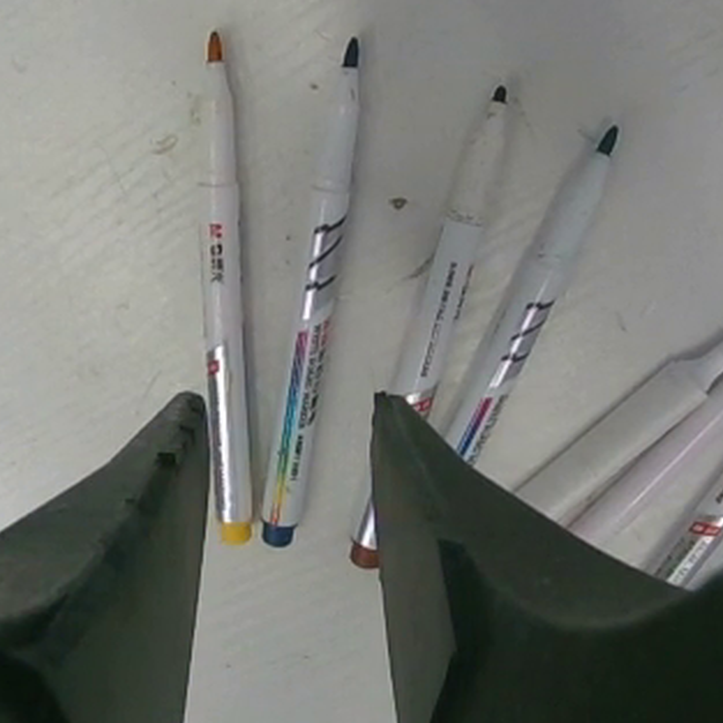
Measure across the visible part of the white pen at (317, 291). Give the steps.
True span ≈ 13.5 cm
Edge pixels: (277, 546), (357, 42)
Apparent span = √((357 − 277)² + (546 − 42)²) = 510 px
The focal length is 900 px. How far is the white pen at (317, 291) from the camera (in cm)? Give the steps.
Distance from the camera = focal length × true span / apparent span = 900 × 13.5 / 510 = 23.8 cm
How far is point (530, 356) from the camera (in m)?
0.234
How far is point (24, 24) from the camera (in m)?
0.221
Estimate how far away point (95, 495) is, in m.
0.099
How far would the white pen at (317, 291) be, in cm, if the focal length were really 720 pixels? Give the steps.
Distance from the camera = focal length × true span / apparent span = 720 × 13.5 / 510 = 19.1 cm
